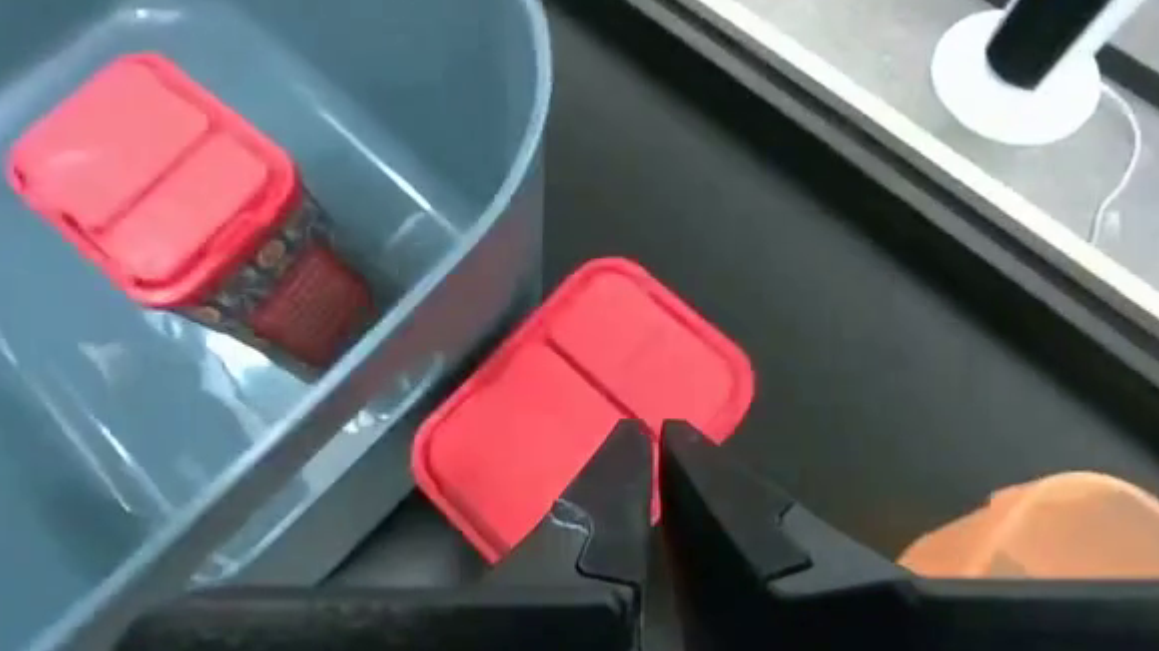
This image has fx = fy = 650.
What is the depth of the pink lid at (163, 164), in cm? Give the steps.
Physical span ≈ 4.7 cm
Opposite edges: (82, 253), (219, 104)
Span in pixels = √((219 − 82)² + (253 − 104)²) = 202 px
Distance from the camera = focal length × physical span / span in pixels = 650 × 4.7 / 202 = 15.1 cm
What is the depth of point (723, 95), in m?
0.242
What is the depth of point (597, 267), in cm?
14.2
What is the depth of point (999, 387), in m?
0.210
